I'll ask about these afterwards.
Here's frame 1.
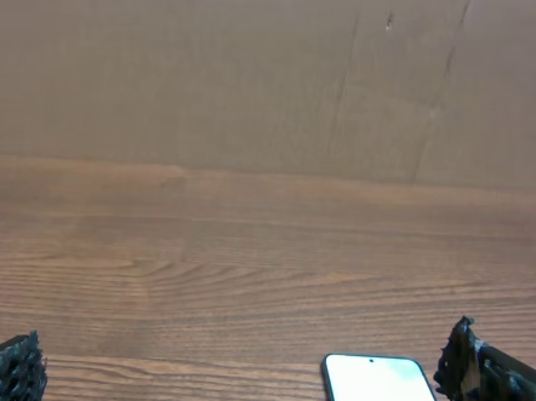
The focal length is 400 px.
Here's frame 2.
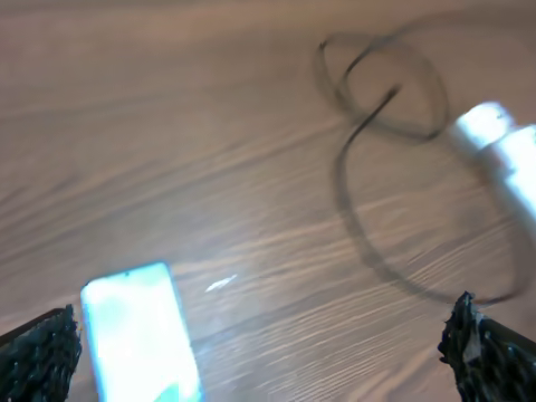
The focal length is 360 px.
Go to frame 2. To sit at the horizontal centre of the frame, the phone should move right.
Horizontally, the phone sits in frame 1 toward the right.
